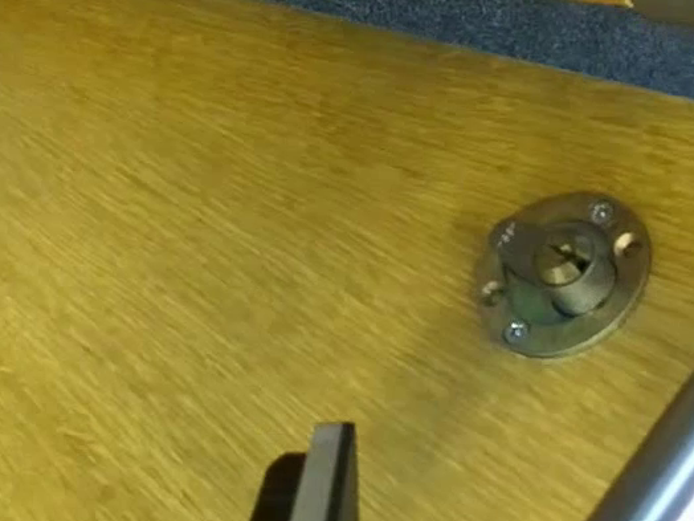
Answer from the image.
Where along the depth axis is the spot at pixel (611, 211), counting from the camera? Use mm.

I'd estimate 242 mm.

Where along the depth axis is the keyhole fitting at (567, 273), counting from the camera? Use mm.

I'd estimate 226 mm.

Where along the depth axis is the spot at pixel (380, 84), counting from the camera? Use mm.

I'd estimate 328 mm.

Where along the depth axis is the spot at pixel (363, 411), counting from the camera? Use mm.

I'd estimate 256 mm.

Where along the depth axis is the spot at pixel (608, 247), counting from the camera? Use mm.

I'd estimate 233 mm.

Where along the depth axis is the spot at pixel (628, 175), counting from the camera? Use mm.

I'd estimate 248 mm.

